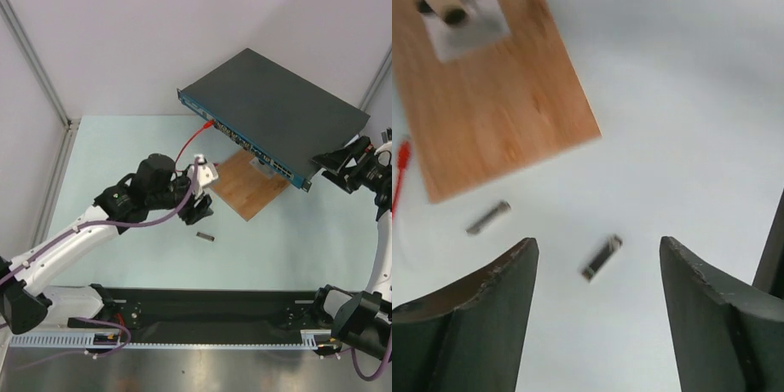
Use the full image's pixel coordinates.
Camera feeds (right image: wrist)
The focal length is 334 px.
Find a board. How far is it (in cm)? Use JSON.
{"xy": [488, 102], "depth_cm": 41.1}
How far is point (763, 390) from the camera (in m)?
0.06
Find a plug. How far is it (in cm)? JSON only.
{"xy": [404, 153], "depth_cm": 41.8}
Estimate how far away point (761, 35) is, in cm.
41.4
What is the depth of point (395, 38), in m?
0.44
